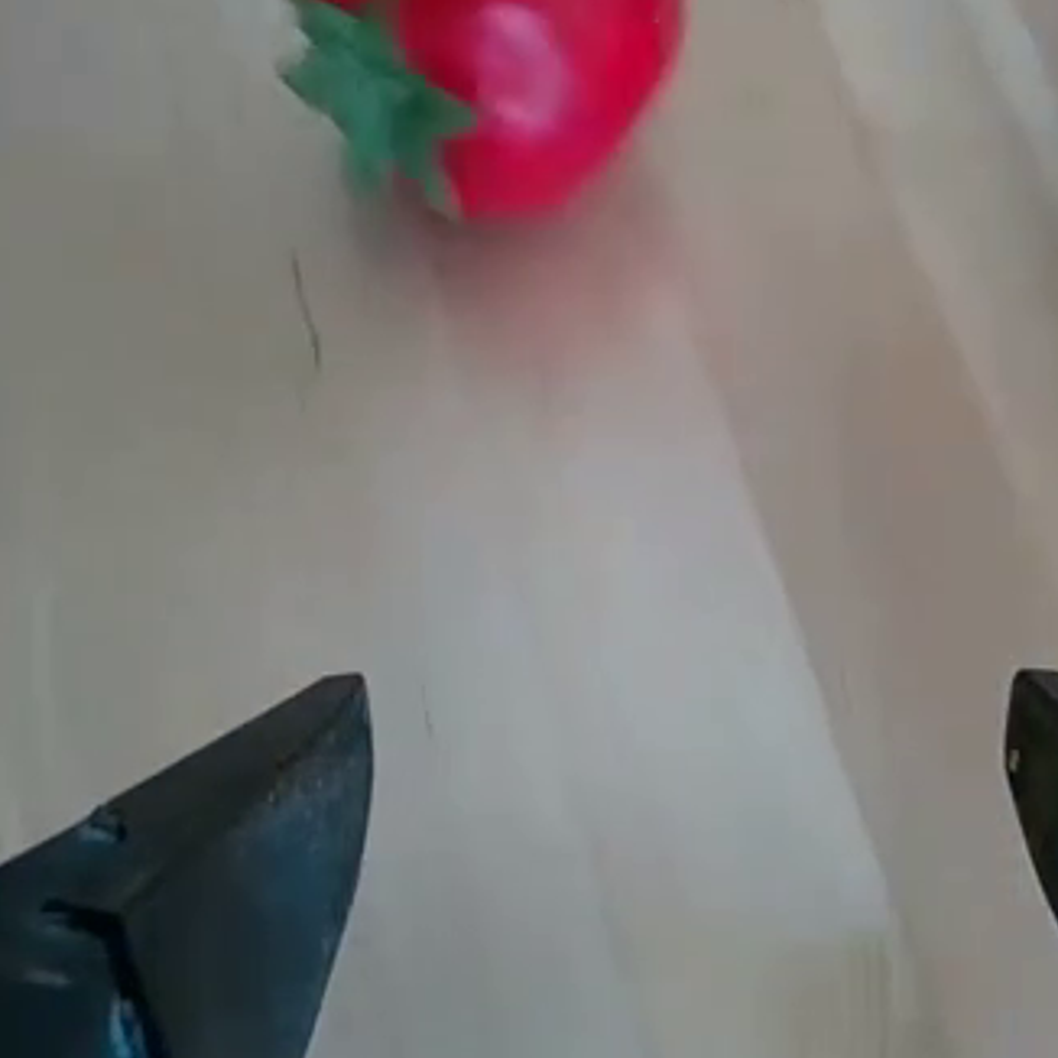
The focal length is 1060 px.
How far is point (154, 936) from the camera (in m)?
0.07
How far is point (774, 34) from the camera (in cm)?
23.3
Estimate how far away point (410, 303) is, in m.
0.21
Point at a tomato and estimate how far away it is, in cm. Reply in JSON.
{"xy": [485, 73], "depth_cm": 17.4}
